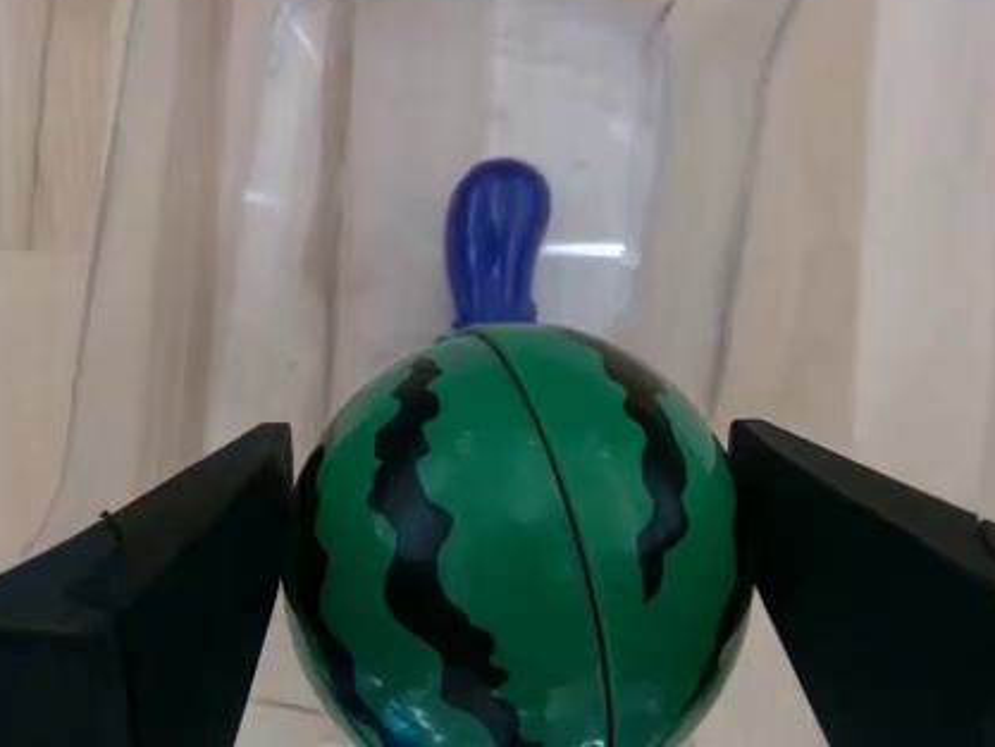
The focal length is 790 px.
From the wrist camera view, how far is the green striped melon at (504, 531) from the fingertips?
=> 1.2 inches
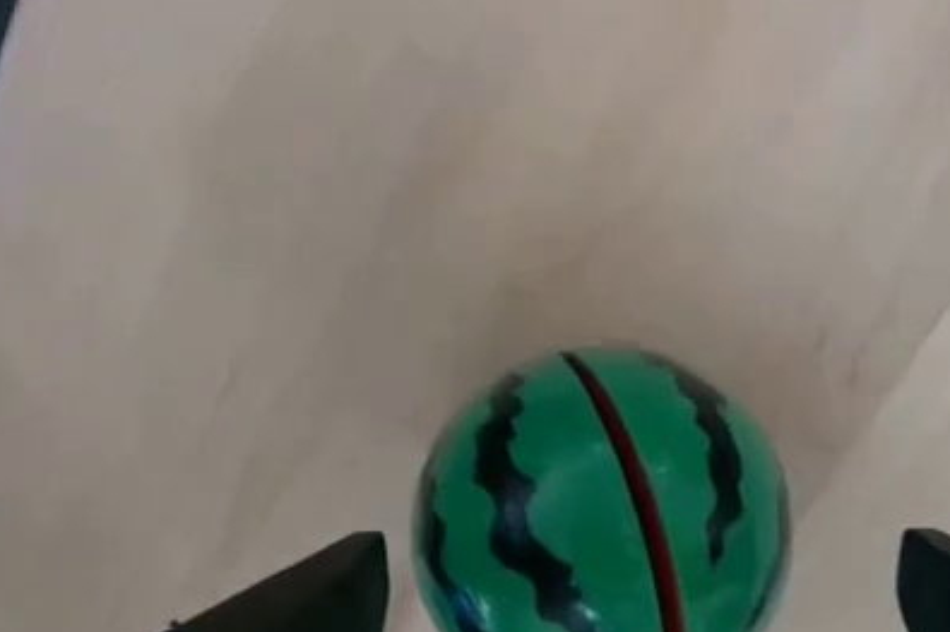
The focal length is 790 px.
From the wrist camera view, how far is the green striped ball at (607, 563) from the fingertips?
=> 0.4 inches
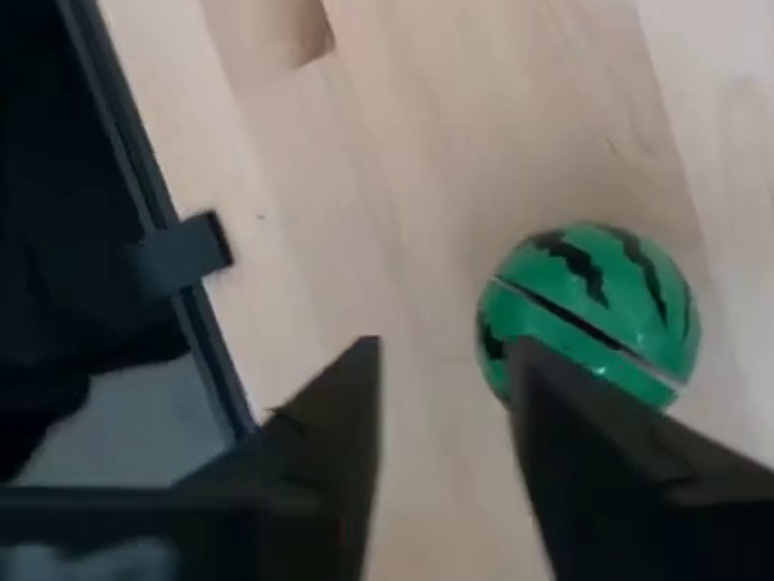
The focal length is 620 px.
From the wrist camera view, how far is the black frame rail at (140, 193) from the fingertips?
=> 5.5 inches
